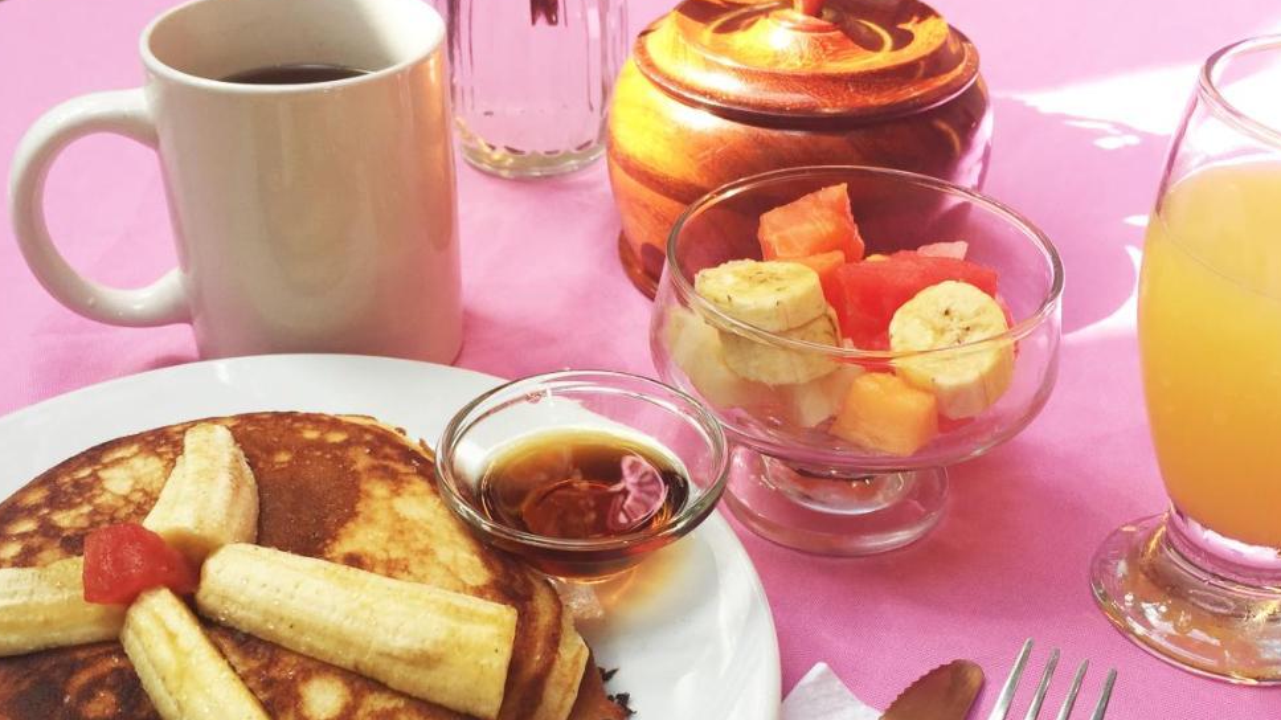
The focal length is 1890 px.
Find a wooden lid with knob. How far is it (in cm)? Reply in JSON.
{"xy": [809, 45], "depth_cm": 52.7}
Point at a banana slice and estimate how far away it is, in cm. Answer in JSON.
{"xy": [367, 622], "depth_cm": 40.9}
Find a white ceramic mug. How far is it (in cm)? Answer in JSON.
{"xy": [279, 178], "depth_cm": 49.2}
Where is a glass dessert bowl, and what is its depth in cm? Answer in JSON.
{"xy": [864, 355], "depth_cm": 44.4}
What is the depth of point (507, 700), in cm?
40.7
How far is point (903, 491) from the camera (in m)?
0.501
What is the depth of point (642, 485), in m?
0.471
